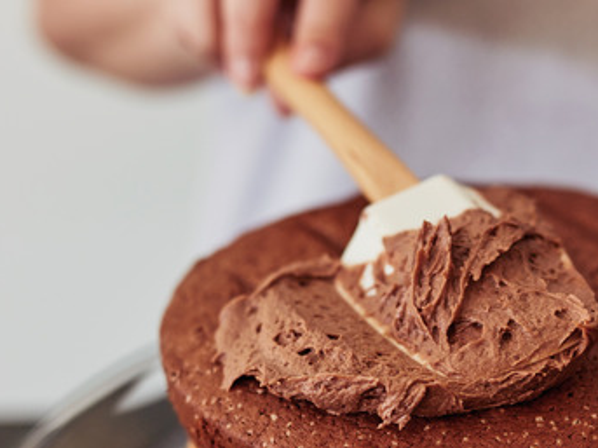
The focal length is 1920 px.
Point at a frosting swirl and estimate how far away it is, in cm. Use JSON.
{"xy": [417, 319], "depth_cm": 61.0}
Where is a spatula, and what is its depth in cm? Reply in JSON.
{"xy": [370, 166], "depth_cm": 68.9}
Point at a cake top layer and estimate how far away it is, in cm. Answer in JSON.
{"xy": [564, 429], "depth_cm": 59.8}
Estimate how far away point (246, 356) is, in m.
0.615
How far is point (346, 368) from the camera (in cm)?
59.4
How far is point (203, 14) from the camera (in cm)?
71.6
